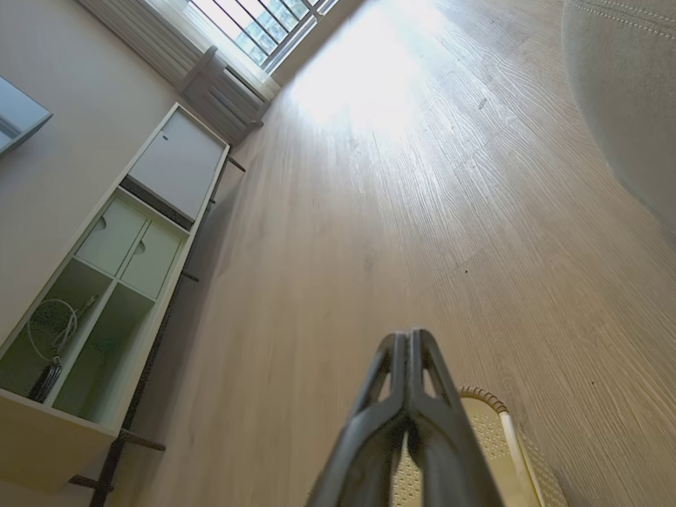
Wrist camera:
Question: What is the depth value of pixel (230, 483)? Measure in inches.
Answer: 38.8 inches

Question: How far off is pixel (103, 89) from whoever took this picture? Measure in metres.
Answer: 2.859 metres

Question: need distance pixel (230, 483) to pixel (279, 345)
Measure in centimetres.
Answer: 34.3 centimetres

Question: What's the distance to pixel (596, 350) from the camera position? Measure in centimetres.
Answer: 50.5 centimetres

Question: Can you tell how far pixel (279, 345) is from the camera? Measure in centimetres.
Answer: 118.0 centimetres

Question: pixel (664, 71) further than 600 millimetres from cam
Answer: Nope

